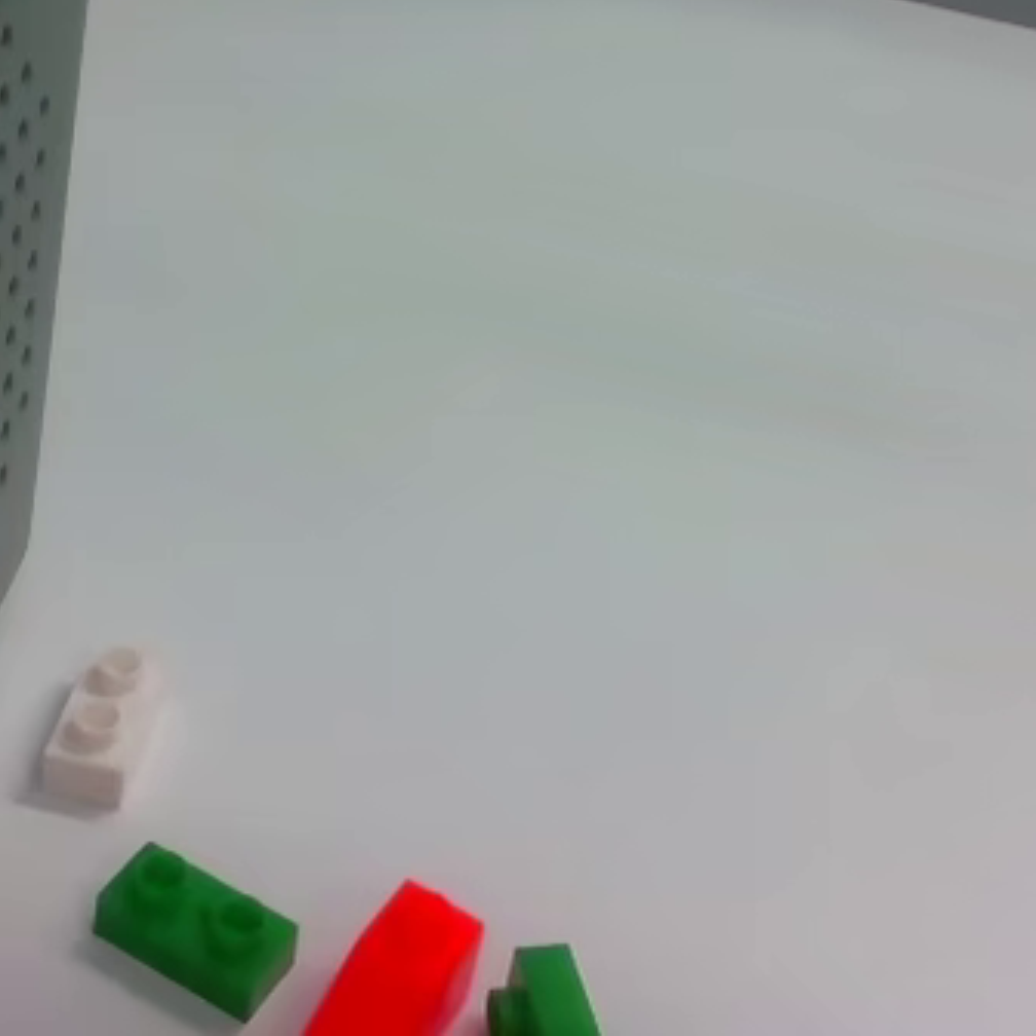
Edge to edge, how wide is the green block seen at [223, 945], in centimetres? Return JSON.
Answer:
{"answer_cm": 1.7}
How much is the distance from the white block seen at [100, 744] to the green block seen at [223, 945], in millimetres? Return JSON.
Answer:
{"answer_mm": 50}
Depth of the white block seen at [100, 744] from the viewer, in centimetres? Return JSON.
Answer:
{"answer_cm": 34.4}
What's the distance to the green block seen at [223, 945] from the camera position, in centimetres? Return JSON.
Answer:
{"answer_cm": 30.7}
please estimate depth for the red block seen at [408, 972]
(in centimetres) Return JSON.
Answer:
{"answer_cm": 30.1}
